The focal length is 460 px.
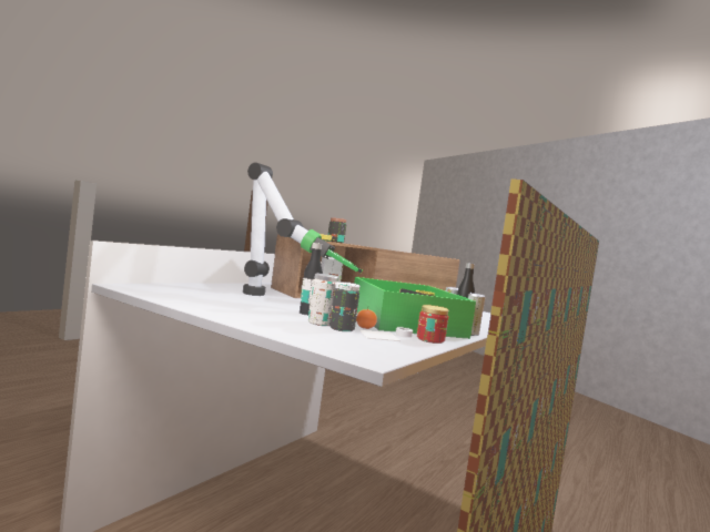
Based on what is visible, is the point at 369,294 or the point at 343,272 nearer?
the point at 369,294

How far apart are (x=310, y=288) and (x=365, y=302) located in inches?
8.30

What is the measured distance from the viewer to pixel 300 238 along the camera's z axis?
1591mm

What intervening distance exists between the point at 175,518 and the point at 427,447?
1.478m

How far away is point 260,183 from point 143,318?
655 millimetres

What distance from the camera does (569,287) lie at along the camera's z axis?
4.713 ft

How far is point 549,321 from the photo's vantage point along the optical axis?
3.997ft

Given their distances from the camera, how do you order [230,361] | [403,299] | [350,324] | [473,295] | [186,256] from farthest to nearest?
[230,361] > [186,256] > [473,295] > [403,299] > [350,324]

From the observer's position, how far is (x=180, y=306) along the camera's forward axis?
133.6 centimetres

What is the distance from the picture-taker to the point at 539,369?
119.5 centimetres

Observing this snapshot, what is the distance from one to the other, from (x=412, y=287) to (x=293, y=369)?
995 millimetres

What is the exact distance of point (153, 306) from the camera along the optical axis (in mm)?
1342

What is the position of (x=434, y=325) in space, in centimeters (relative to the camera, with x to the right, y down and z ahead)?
(22.1, 16.5, 128.9)

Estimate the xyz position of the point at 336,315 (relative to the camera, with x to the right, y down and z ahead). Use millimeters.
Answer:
(-51, 137, 1286)

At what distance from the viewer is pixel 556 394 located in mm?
1531

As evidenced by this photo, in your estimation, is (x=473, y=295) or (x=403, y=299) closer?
(x=403, y=299)

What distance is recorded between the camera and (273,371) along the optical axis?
2.352 metres
